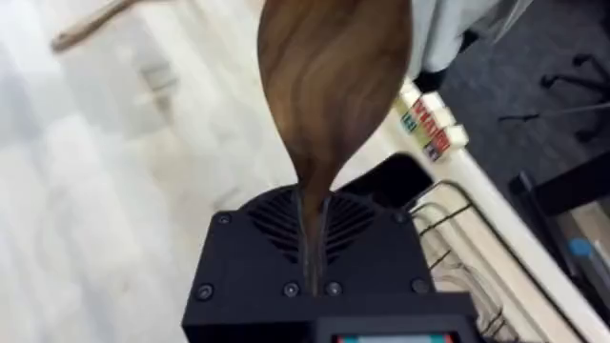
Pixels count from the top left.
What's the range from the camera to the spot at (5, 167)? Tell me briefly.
Close to 408 millimetres.

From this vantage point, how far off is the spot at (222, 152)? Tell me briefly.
It's 481 millimetres away.

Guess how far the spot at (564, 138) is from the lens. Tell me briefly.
The camera is 2001 millimetres from the spot at (564, 138).

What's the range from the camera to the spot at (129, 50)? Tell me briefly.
514 millimetres, roughly.

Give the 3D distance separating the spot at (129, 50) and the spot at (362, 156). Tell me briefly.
Straight line: 381 millimetres.

